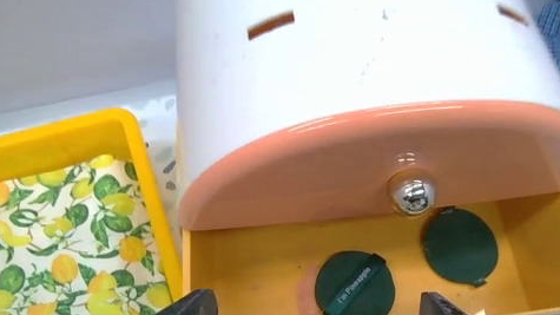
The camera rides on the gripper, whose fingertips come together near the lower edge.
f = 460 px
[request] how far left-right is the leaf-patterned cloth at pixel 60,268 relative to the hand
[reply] Estimate: 8.4 inches left.
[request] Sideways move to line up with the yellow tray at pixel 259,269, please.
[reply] 1.8 inches left.
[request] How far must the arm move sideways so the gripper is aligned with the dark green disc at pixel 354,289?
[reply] 0.6 inches right.
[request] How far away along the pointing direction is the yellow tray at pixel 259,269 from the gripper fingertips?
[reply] The yellow tray at pixel 259,269 is 3.9 inches ahead.
